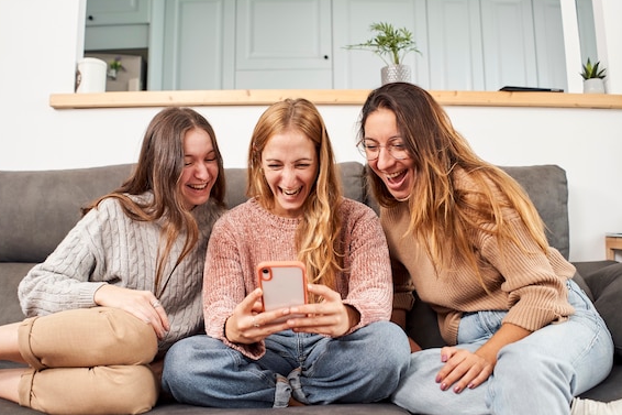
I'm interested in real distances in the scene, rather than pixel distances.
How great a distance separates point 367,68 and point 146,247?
2.39 metres

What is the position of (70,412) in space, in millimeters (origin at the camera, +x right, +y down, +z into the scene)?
(-387, 329, 713)

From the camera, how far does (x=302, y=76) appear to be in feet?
9.96

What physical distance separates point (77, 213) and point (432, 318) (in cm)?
98

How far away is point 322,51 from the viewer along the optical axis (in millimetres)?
3047

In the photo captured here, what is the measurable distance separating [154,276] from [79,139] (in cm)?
84

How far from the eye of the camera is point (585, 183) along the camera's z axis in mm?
1608

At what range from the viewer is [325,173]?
0.98 m

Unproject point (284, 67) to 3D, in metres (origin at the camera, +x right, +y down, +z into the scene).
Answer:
(-0.18, -0.95, 3.04)

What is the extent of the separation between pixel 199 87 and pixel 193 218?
2.19 m

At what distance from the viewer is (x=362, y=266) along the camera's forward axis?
0.93 meters

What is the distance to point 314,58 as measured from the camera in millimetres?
3038

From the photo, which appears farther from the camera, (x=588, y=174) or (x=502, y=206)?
(x=588, y=174)

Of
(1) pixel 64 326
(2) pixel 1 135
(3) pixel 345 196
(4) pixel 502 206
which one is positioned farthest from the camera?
(2) pixel 1 135

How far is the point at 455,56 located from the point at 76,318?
2.99m

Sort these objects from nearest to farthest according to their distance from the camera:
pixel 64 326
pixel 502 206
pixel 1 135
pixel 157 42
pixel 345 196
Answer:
pixel 64 326 → pixel 502 206 → pixel 345 196 → pixel 1 135 → pixel 157 42

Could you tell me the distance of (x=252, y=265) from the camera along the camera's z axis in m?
0.99

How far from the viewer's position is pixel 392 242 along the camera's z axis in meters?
1.07

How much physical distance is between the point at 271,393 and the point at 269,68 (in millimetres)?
2578

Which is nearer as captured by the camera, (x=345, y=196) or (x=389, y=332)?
(x=389, y=332)

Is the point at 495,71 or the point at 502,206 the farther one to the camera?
the point at 495,71

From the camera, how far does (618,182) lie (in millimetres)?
1622

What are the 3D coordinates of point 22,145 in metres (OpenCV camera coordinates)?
(-1.02, -0.22, 1.58)
